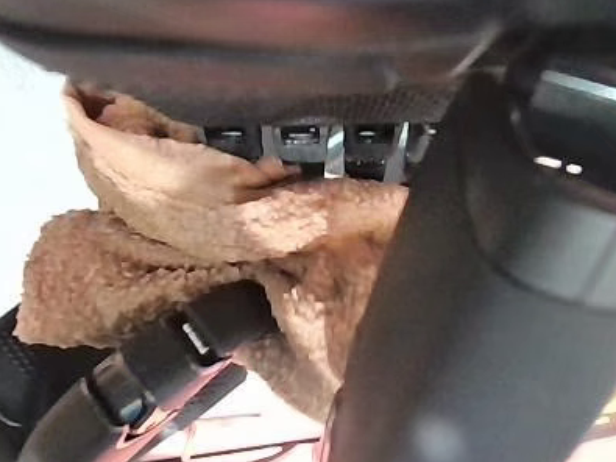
Input: Could you estimate how far the point at (172, 100) is from the camera in mm? Answer in JSON.
Output: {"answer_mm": 76}
Input: What's the camera depth reading for the point at (487, 195) in mm? Answer in JSON.
Output: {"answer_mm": 56}
Input: Estimate how far the point at (311, 61) lies from the point at (409, 342) in the physical scene. Measure in mm. Answer in JSON.
Output: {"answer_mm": 41}
Input: Find the depth of the point at (375, 395). Measure in mm. Answer in JSON.
Output: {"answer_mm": 77}
